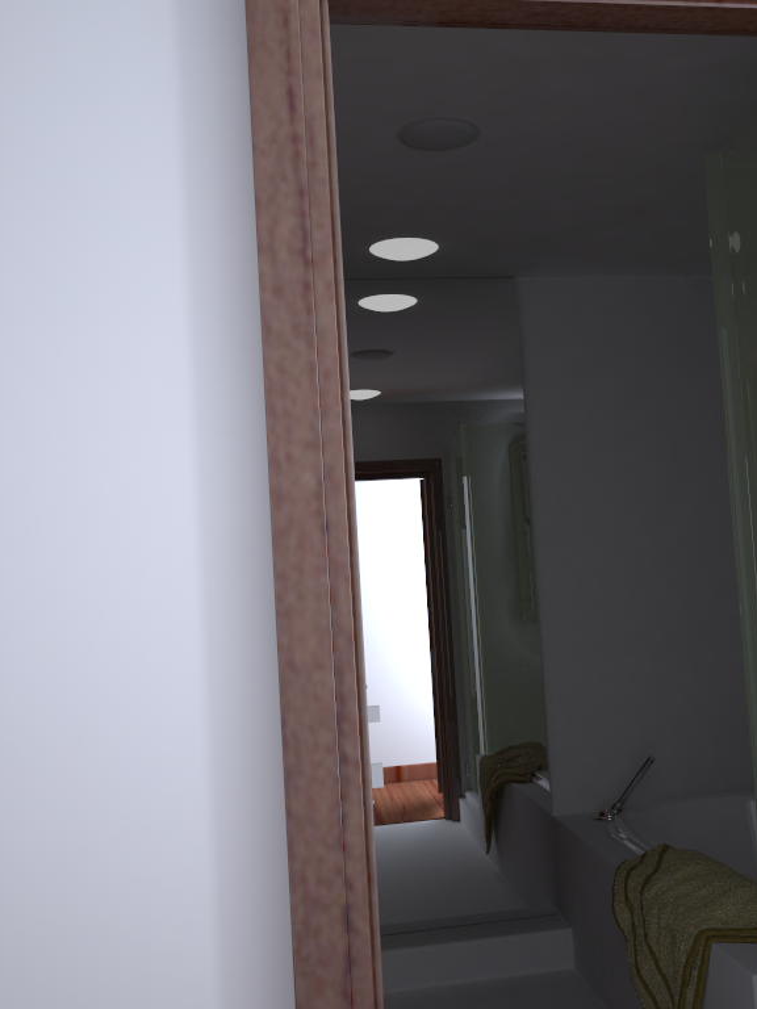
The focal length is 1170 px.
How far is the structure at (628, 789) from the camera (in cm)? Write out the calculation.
Edges: (655, 758), (599, 821)
Real size ≈ 27.6 cm
Apparent size = √((655 - 599)² + (821 - 758)²) = 84 px
Distance from the camera = focal length · real size / apparent size = 1170 · 27.6 / 84 = 384.4 cm
